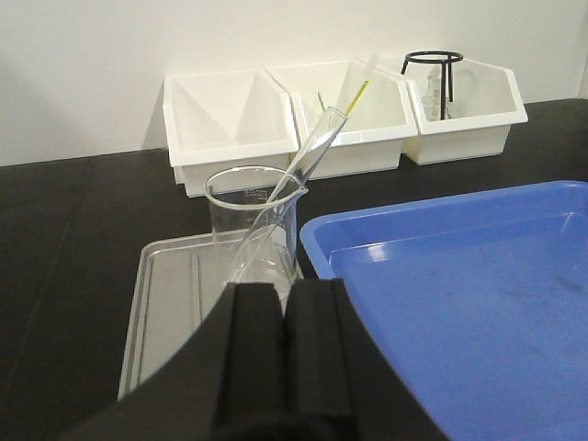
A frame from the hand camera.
Relative to the camera, the spot at (502, 46) sits at a depth of 806 millimetres.
From the lens, the spot at (416, 343) is about 334 millimetres away.
Behind the spot at (327, 222), at a greater camera distance, sits the spot at (202, 63), by 267 millimetres.
The distance from the camera to the spot at (419, 180) is 581 millimetres.
The scene depth at the spot at (135, 209) is 551 millimetres.
The distance from the camera to the spot at (522, 156) is 635 millimetres.
